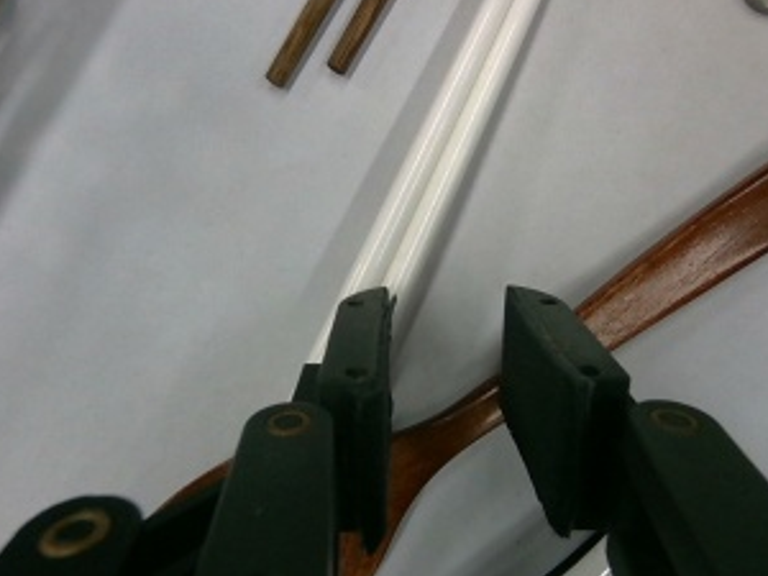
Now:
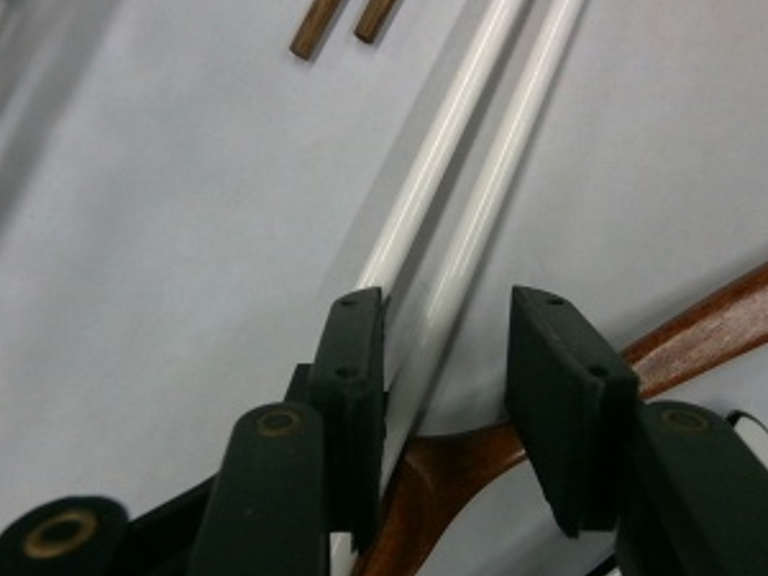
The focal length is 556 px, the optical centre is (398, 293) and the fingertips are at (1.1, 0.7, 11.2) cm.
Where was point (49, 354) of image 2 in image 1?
[20, 363]
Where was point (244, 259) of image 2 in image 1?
[216, 276]
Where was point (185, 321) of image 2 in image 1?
[155, 334]
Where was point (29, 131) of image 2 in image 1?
[11, 148]
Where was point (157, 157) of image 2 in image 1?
[135, 175]
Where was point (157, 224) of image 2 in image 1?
[132, 239]
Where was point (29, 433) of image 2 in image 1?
out of view
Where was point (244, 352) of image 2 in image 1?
[212, 365]
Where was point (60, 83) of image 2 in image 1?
[43, 102]
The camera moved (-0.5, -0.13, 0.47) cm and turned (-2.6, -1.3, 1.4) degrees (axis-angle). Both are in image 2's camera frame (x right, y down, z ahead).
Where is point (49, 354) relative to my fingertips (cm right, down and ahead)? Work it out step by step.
Match in image 1: (20, 363)
Lens distortion: small
Corrected for the turn = (20, 363) rotated by (2.6, 1.3, -1.4) degrees = (41, 346)
Disparity in x = 41 - 49 = -8 px, too small to triangulate
Estimated depth ≈ 12.1 cm
Right of the camera = (x - centre x) × depth / focal length = (49 - 398) × 12.1 / 556 = -7.6 cm
Down from the camera = (y - centre y) × depth / focal length = (354 - 293) × 12.1 / 556 = 1.3 cm
From the fingertips = (right, down, depth) - fingertips = (-7.6, 1.3, 12.1) - (1.1, 0.7, 11.2) = (-8.7, 0.6, 0.9) cm
Between the fingers? no
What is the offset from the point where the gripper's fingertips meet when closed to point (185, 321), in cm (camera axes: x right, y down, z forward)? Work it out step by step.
Match in image 1: (155, 334)
Lens distortion: small
Corrected for the turn = (155, 334) rotated by (2.6, 1.3, -1.4) degrees = (171, 314)
Disparity in x = 171 - 185 = -14 px
Pixels from centre = 171 - 398 = -227 px
Depth = (focal length × move right - pixels from centre × move ahead) / disparity = (556 × (-0.5) - (-227) × 0.47) / (-14) = (-278 - (-106.69)) / (-14) = -171.31 / (-14) = 12.2 cm
Right of the camera = (x - centre x) × depth / focal length = (185 - 398) × 12.2 / 556 = -4.7 cm
Down from the camera = (y - centre y) × depth / focal length = (321 - 293) × 12.2 / 556 = 0.6 cm
From the fingertips = (right, down, depth) - fingertips = (-4.7, 0.6, 12.2) - (1.1, 0.7, 11.2) = (-5.8, -0.1, 1.0) cm
Between the fingers? no
